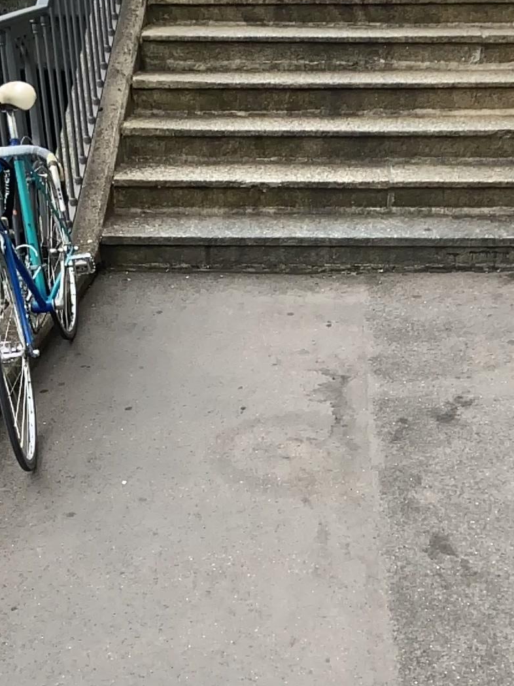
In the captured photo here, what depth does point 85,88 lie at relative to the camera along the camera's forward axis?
467 centimetres

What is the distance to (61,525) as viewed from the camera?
2.83m

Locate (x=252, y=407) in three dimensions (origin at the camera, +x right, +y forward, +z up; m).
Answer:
(-0.01, 3.47, -0.21)

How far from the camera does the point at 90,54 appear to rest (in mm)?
4746

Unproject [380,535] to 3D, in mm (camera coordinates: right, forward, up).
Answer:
(327, 2744, -509)

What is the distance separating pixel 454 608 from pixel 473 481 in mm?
597

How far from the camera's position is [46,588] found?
2.56 meters

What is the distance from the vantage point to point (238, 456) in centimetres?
317

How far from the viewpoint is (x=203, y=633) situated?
240 cm

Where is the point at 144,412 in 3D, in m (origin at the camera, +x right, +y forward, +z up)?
(-0.37, 3.46, -0.23)

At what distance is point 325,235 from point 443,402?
1.57 metres

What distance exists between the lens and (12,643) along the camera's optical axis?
7.80 feet

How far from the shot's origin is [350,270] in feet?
15.3

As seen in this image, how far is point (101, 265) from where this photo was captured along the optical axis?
4.87 m
